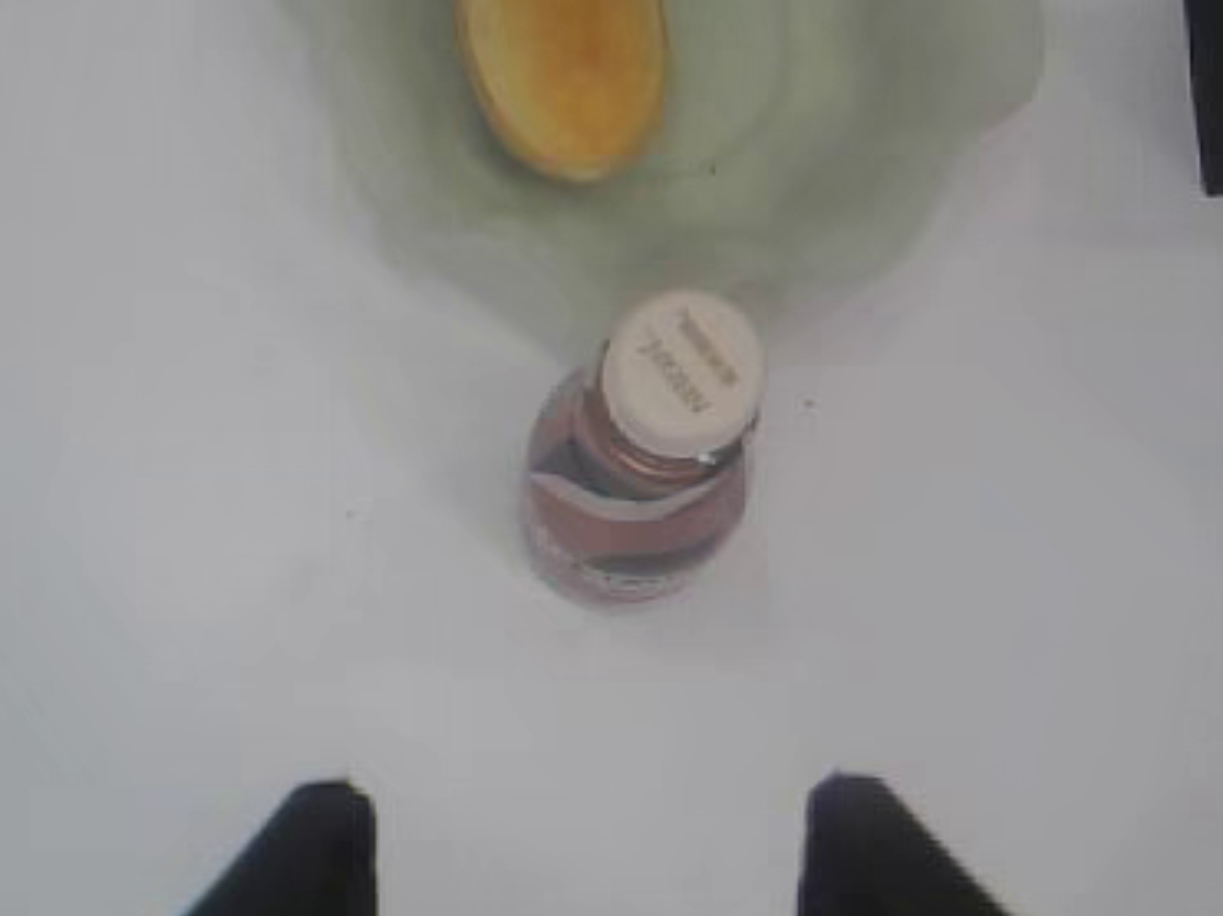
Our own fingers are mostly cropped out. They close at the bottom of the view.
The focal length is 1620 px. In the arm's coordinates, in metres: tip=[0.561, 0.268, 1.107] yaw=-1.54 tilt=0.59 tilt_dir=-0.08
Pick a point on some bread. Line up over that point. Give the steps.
Bread: pixel (562, 28)
Spot straight below the gripper: (480, 851)
Error right in the picture ≈ 0.017 m
Error up in the picture ≈ 0.219 m
Picture right, in the arm's axes = (cos(yaw), sin(yaw)) = (cos(-1.54), sin(-1.54)) = (0.031, -1.000)
Picture up, in the arm's axes = (-sin(yaw), cos(yaw)) = (1.000, 0.031)
Move = error right · picture right + error up · picture up = 0.017 · (0.031, -1.000) + 0.219 · (1.000, 0.031) = (0.220, -0.010) m
New position = tip + move = (0.561, 0.268) + (0.220, -0.010) = (0.781, 0.258) m
Distance to move = √(0.220² + (-0.010)²) = 0.220 m
Lined up to begin with (within 0.02 m)? 0.220 ≥ 0.02, so no
